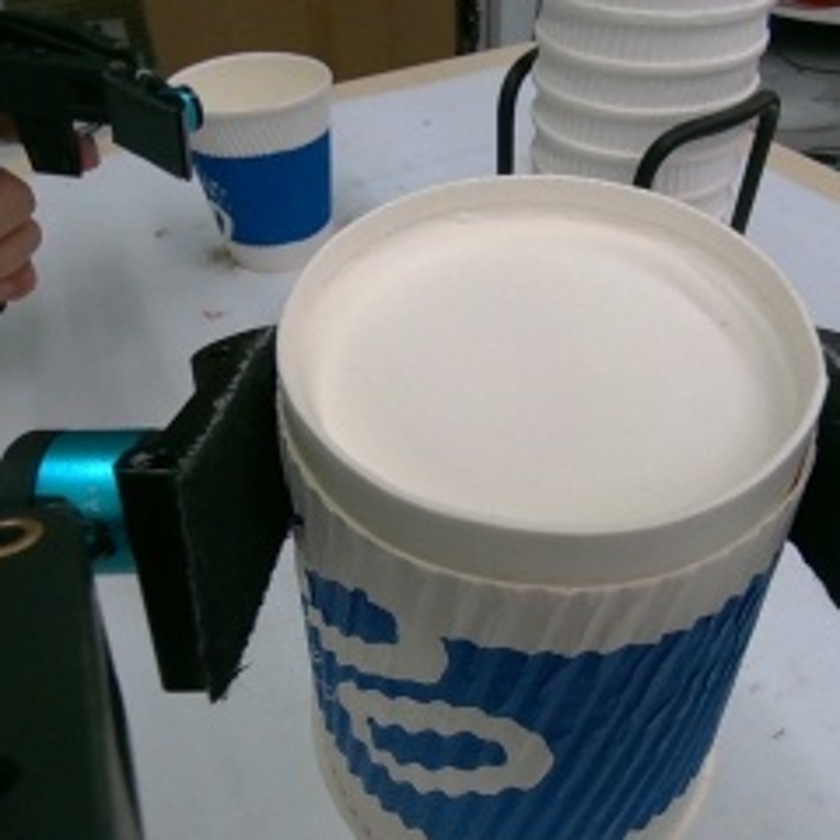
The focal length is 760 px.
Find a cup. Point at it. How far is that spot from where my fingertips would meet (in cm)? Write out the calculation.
Where the fingertips would meet: pixel (529, 463), depth: about 11.2 cm
Cup: pixel (260, 145), depth: about 35.5 cm
Ahead = object depth - fingertip depth = 35.5 - 11.2 = 24.3 cm
Right of the fingertips: about -10.6 cm
Down from the fingertips: about -13.5 cm
Straight-line distance = sqrt(ahead^2 + right^2 + down^2) = sqrt(24.3^2 + (-10.6)^2 + (-13.5)^2) = 29.8 cm
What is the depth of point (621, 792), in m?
0.091
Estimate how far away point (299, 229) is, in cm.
39.7
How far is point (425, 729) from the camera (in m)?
0.087
